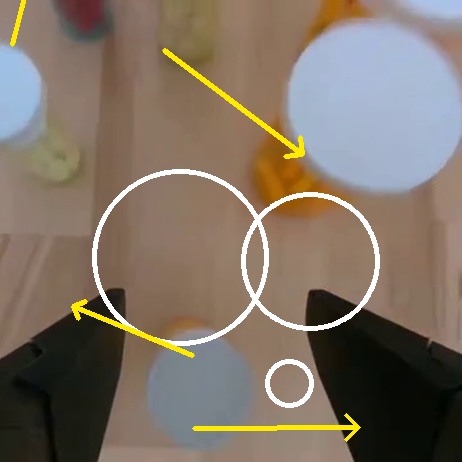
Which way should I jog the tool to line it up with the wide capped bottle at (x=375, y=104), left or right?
right
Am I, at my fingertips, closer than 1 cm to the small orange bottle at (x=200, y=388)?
No.
